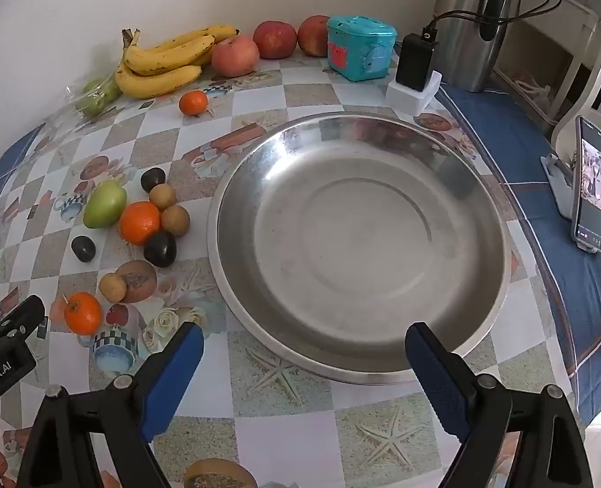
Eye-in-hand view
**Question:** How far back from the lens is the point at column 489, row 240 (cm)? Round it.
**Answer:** Around 19 cm.

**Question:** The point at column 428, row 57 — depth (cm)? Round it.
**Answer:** 23 cm.

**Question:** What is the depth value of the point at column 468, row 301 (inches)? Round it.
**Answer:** Estimated at 7 in.

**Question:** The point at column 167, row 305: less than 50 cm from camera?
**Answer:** yes

